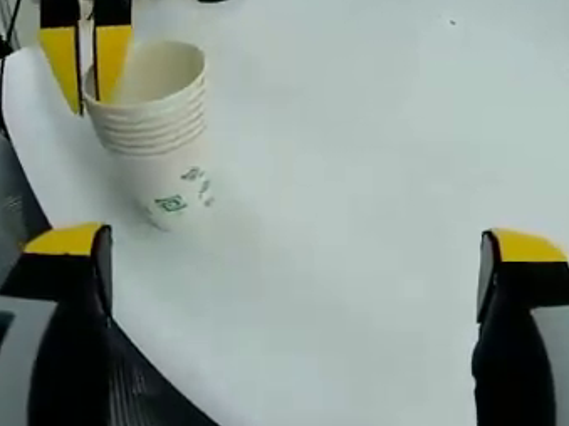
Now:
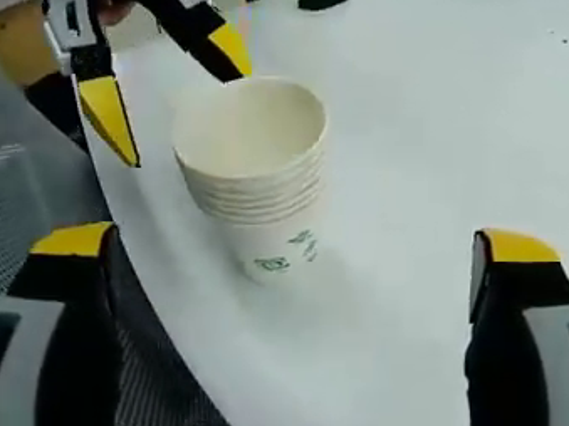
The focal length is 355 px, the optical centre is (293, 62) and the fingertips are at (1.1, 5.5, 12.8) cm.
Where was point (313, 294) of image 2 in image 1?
[214, 240]
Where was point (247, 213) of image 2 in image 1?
[140, 144]
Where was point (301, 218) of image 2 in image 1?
[190, 152]
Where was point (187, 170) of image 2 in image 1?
[91, 108]
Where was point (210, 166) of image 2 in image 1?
[110, 102]
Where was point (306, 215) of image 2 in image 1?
[194, 149]
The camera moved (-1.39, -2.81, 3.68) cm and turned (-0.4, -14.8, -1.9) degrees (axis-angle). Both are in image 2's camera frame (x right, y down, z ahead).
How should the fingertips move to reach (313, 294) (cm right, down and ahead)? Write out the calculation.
In image 1: (214, 240)
Lens distortion: too large to triangulate
Depth: about 18.6 cm
Right of the camera: about 1.2 cm
Down from the camera: about 14.4 cm
From the fingertips = (right, down, depth) - fingertips = (1.2, 14.4, 18.6) - (1.1, 5.5, 12.8) = (0.1, 8.9, 5.8) cm
Between the fingers? no
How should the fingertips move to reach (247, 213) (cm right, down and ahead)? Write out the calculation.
In image 1: (140, 144)
Lens distortion: large, but it mostly cancels out here
With the camera's turn undone = (140, 144) rotated by (0.4, 14.8, 1.9) degrees = (238, 132)
Disparity in y = 132 - 213 = -81 px
Pixels from centre = 132 - 62 = 70 px
Depth = (focal length * move down - pixels from centre * move ahead) / disparity = (355 * (-2.81) - 70 * 3.68) / (-81) = (-997.55 - 257.6) / (-81) = -1255.15 / (-81) = 15.5 cm
Right of the camera: about -2.2 cm
Down from the camera: about 7.1 cm
From the fingertips = (right, down, depth) - fingertips = (-2.2, 7.1, 15.5) - (1.1, 5.5, 12.8) = (-3.3, 1.6, 2.7) cm
Between the fingers? no
